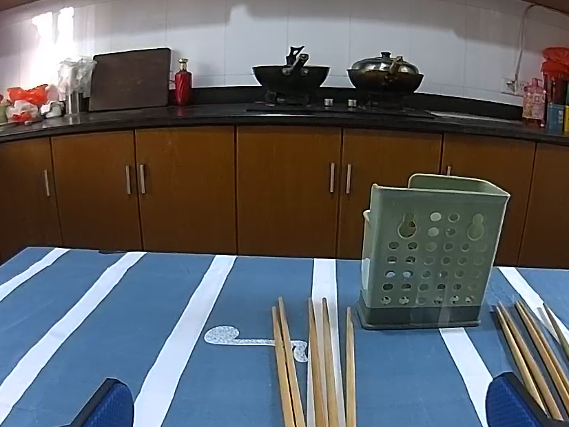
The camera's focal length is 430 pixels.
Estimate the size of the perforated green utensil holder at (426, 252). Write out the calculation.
Actual size ~ 15.7 cm
Edge pixels: (426, 327), (439, 175)
Apparent size = sqrt((439 - 426)**2 + (327 - 175)**2) = 153 px
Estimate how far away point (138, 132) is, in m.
1.421
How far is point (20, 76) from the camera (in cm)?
178.8
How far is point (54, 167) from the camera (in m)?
1.440
